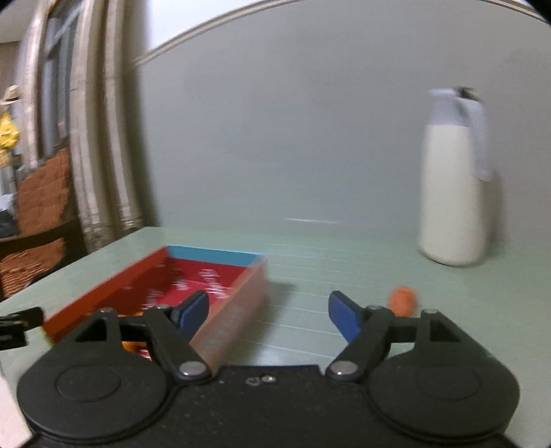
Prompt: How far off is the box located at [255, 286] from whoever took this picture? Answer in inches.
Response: Estimated at 11.2 inches.

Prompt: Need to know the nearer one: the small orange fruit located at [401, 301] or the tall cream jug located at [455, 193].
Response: The nearer one is the small orange fruit.

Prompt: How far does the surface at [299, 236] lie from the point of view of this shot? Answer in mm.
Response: Close to 517 millimetres.

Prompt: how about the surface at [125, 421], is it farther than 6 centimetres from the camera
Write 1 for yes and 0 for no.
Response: 0

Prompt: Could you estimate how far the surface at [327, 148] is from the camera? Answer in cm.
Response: About 47.4 centimetres.

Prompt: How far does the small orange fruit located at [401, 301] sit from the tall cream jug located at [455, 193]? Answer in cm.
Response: About 17.7 centimetres, straight-line.

